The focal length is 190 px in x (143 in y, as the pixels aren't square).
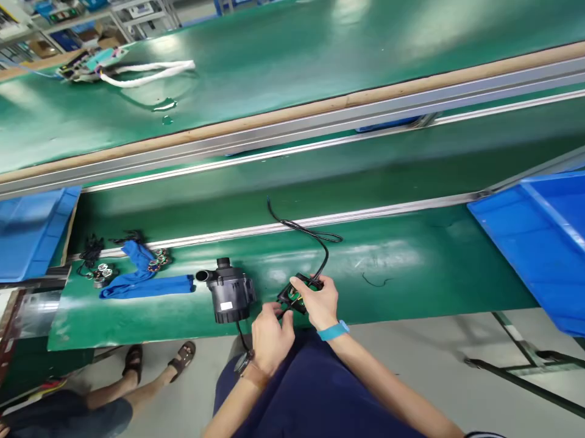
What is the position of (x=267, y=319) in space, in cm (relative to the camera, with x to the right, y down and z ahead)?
(-5.2, 26.4, 37.2)

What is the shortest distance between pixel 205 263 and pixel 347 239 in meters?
0.495

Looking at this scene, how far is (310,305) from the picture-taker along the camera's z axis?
0.393 m

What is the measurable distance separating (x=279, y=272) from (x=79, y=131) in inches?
24.28

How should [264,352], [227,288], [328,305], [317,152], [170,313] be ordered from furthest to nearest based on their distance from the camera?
[317,152] > [170,313] > [227,288] > [328,305] > [264,352]

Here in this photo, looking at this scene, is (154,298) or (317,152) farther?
(317,152)

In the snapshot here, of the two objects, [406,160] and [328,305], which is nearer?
[328,305]

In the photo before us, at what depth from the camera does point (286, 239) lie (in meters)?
0.652

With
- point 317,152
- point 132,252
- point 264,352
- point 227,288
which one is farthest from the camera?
point 317,152

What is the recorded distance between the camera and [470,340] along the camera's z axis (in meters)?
1.319

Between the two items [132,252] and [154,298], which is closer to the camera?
[154,298]

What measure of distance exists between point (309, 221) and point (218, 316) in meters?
0.458

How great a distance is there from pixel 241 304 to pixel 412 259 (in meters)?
0.539

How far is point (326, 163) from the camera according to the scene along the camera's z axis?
32.82 inches

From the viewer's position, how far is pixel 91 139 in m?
0.214

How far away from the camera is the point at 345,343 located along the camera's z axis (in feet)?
1.138

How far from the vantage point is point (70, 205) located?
660mm

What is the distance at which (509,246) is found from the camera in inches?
26.66

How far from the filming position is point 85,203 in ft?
2.402

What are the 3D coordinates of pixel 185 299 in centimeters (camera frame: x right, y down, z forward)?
(-36.3, 36.3, 58.2)

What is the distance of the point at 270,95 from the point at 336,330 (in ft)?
1.673

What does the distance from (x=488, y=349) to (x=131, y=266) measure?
189.5 centimetres

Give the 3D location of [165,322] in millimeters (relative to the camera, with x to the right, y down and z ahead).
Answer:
(-416, 456, 549)
